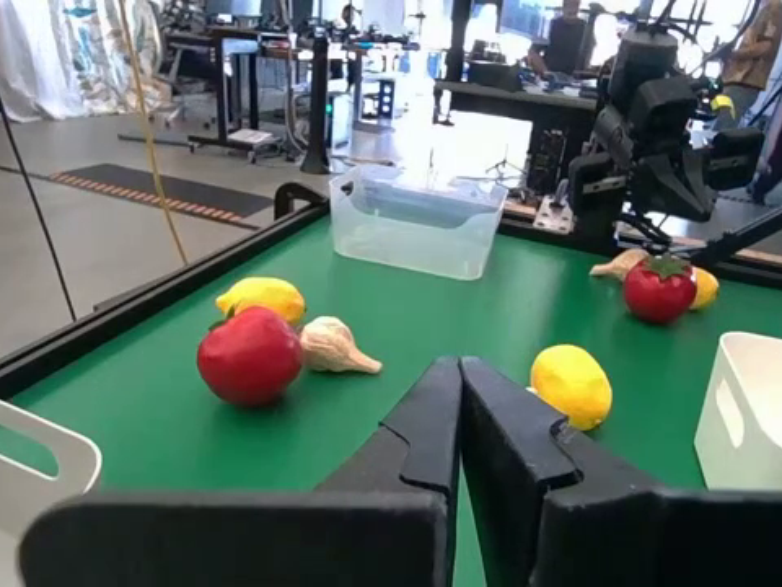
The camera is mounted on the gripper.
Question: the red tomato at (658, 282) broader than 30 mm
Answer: Yes

